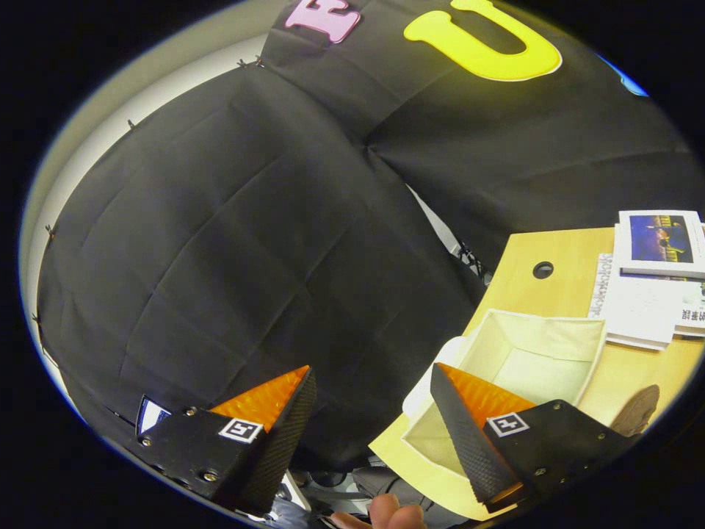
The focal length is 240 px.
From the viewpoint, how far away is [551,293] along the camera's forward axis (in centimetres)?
40.2

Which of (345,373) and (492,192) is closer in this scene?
(492,192)

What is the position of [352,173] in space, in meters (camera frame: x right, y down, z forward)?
(-0.004, -0.358, 0.772)

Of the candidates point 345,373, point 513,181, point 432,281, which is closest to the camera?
point 513,181

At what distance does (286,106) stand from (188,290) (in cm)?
75.7

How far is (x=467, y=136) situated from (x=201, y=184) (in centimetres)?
77.2

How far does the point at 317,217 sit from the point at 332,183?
14.2 centimetres

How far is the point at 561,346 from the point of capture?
247 mm

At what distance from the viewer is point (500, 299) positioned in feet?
1.717

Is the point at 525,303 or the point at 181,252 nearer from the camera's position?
the point at 525,303

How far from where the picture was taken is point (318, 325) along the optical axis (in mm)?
758

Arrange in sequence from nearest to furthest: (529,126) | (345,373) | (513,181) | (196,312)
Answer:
(529,126)
(513,181)
(196,312)
(345,373)

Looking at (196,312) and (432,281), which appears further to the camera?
(432,281)

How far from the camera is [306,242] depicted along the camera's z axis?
0.734 m

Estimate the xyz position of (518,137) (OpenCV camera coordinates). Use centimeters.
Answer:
(39.0, -36.3, 40.1)

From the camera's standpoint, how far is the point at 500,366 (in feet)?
1.151

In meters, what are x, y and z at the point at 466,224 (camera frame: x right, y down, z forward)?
(0.432, -0.180, 0.838)

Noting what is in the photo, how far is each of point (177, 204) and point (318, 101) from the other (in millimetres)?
623

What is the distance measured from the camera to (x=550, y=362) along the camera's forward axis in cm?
28.7

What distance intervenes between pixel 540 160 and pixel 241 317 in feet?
3.148

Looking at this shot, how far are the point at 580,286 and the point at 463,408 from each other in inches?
20.16

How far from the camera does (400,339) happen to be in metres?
0.891

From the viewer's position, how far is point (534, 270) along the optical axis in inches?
19.29
